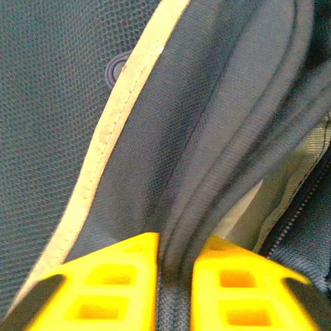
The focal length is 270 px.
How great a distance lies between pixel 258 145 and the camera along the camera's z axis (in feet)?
0.26

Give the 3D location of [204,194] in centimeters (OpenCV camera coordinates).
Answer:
(1.1, 0.8, 7.7)

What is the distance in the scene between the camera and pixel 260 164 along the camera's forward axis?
0.08m

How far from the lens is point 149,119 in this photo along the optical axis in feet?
0.39

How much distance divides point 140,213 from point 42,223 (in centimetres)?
5.5

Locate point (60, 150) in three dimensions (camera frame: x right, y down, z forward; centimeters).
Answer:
(-5.3, -0.8, 13.8)

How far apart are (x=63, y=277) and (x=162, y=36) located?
0.10 m

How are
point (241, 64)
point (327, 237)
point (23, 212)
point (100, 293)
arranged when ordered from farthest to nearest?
1. point (23, 212)
2. point (327, 237)
3. point (241, 64)
4. point (100, 293)

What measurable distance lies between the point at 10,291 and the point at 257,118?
0.15m

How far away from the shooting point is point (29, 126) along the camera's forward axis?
14.1cm

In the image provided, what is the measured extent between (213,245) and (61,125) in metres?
0.10

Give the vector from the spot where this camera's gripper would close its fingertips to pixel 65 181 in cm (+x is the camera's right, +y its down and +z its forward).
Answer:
(-5.4, -2.1, 4.3)

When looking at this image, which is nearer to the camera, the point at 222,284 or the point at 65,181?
the point at 222,284

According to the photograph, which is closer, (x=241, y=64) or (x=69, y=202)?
(x=241, y=64)

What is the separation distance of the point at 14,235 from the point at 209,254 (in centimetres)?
11.5

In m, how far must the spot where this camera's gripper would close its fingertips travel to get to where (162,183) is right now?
0.03

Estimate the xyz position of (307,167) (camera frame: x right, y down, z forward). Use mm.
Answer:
(64, 1, 119)

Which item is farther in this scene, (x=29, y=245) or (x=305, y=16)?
(x=29, y=245)

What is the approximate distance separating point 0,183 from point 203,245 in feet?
0.39

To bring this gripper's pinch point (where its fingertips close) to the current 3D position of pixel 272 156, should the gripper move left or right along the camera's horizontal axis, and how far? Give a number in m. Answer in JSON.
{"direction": "right", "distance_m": 0.028}

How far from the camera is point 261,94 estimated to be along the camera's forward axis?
0.243ft

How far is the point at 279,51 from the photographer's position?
0.241 feet

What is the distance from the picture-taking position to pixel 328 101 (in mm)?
77

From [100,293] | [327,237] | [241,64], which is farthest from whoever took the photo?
[327,237]

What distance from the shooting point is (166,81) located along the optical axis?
0.12 meters

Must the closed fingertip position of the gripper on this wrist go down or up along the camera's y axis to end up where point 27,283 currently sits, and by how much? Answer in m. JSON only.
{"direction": "down", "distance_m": 0.032}

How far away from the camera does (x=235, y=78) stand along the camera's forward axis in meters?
0.08
